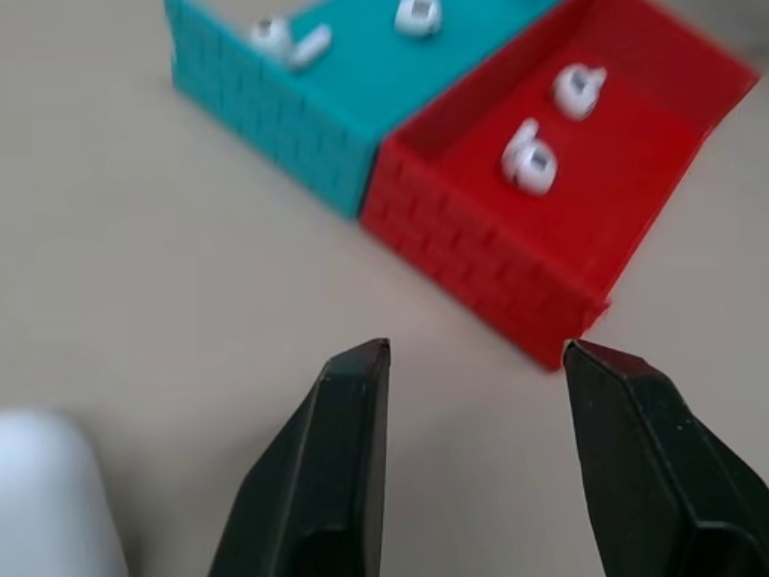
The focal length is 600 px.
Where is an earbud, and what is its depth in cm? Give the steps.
Position in the image: (579, 84)
Edge pixels: (554, 81), (597, 97)
Span in the image = √((597 - 554)² + (97 - 81)²) = 46 px
Physical span ≈ 1.7 cm
Distance from the camera = focal length · physical span / span in the image = 600 · 1.7 / 46 = 22.2 cm
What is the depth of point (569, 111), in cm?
22.7
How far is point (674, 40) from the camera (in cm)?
23.3
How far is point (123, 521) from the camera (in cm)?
11.6
